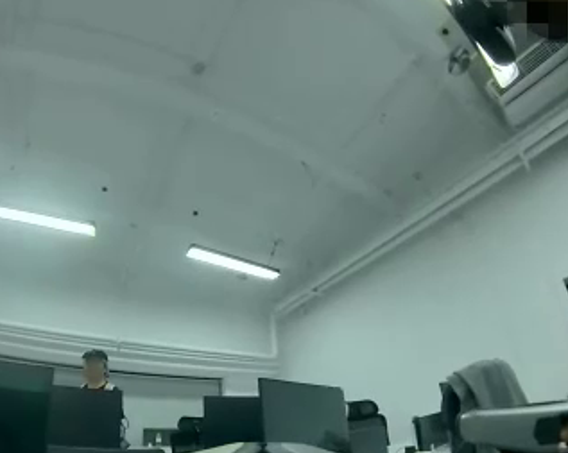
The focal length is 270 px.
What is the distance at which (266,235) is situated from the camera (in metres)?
3.637

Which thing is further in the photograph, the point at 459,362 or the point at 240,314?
the point at 240,314

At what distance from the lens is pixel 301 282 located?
436.1 centimetres

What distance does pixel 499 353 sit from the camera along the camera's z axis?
6.438 ft

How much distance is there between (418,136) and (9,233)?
519.1 cm

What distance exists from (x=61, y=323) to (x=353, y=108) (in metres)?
4.193

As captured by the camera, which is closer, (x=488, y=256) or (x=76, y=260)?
(x=488, y=256)

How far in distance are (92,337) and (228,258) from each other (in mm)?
1956

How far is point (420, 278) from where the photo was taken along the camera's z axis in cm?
286.0

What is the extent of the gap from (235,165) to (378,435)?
8.619ft

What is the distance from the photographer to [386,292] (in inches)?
121.84

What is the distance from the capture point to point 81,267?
3.249 m

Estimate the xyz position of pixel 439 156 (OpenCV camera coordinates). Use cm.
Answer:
(171.9, -84.0, 294.2)

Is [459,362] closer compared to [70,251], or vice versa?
[459,362]

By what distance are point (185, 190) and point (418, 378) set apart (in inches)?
127.00

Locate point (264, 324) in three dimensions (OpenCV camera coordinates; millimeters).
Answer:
(-318, 1639, 4307)

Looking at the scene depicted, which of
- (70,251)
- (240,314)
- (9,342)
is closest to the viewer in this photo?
(9,342)

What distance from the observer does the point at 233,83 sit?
87.81 inches

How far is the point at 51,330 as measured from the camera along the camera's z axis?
2370 millimetres

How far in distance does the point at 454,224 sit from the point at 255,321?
321.0 centimetres

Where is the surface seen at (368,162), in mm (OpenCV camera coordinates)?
(893, -707, 2960)

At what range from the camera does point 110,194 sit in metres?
2.796

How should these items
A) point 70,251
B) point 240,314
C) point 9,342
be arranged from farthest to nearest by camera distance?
point 240,314 → point 70,251 → point 9,342
